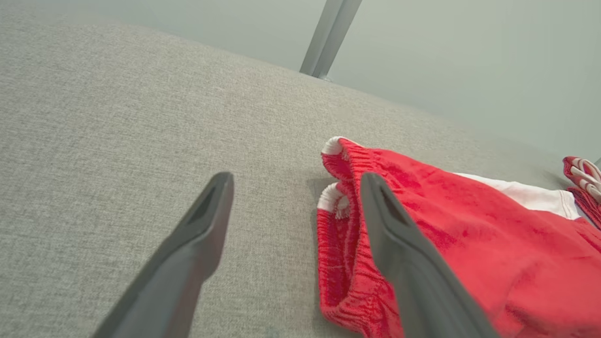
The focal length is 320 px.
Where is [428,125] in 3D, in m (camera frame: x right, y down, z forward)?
(0.162, -0.055, 0.409)

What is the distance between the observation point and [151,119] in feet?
0.706

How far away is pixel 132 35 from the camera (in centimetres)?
29.8

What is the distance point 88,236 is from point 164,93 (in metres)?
0.132

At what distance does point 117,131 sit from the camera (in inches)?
7.75

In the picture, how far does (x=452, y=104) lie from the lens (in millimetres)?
789

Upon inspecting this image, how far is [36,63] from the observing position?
21.4cm

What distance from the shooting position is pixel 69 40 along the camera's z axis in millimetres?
248

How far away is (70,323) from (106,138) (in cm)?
10.8

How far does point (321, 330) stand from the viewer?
161mm

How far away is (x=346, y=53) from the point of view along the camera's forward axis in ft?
2.198

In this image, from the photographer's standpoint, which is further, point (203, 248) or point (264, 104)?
point (264, 104)

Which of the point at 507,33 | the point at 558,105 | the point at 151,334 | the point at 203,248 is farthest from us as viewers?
the point at 558,105

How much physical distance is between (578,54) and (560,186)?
1.743 ft

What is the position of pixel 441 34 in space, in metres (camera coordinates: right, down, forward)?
(0.295, -0.281, 0.670)

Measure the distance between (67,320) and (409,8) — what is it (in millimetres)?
703

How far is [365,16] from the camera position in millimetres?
627

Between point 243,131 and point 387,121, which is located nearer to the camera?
point 243,131

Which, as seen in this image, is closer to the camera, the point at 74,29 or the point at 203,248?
the point at 203,248

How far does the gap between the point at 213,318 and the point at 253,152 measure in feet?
0.390

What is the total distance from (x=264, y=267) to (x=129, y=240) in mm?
70

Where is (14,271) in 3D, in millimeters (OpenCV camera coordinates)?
(-119, 43, 124)

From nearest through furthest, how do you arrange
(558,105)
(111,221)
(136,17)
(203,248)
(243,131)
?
(203,248), (111,221), (243,131), (136,17), (558,105)
